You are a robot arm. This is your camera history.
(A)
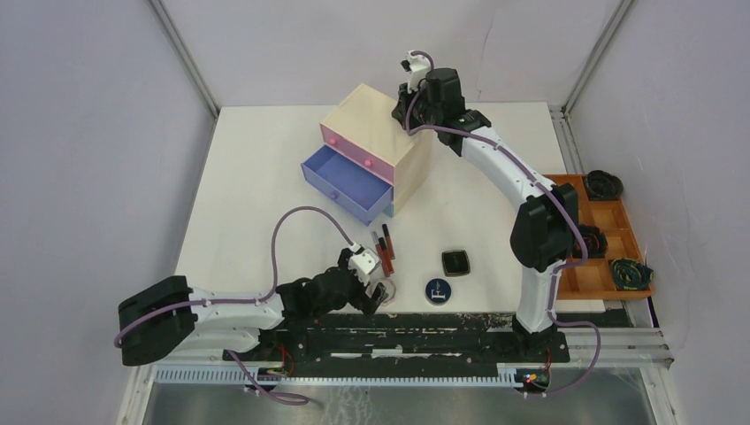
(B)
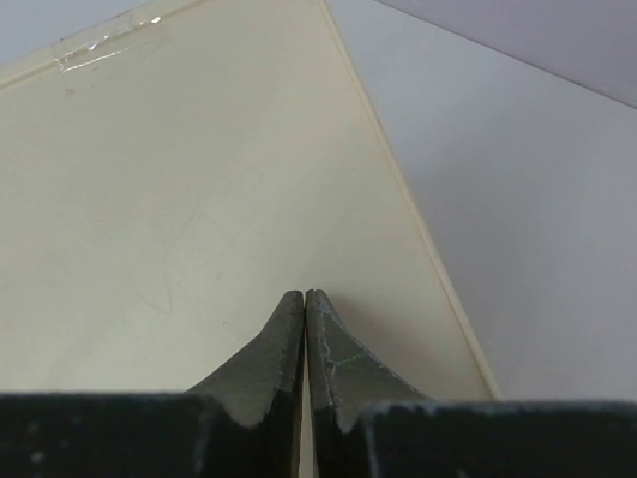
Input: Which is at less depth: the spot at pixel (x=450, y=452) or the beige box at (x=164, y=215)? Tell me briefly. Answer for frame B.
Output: It's the spot at pixel (x=450, y=452).
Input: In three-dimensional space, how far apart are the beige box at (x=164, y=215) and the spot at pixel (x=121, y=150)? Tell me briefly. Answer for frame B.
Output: ~2.9 cm
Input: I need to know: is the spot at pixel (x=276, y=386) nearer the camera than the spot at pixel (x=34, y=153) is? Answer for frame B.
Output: Yes
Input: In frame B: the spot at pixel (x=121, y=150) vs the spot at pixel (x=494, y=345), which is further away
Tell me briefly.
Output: The spot at pixel (x=494, y=345).
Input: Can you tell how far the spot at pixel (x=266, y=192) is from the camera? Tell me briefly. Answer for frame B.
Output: Looks like 16.3 cm.
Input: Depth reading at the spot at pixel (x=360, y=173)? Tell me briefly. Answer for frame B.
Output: Roughly 15.9 cm.
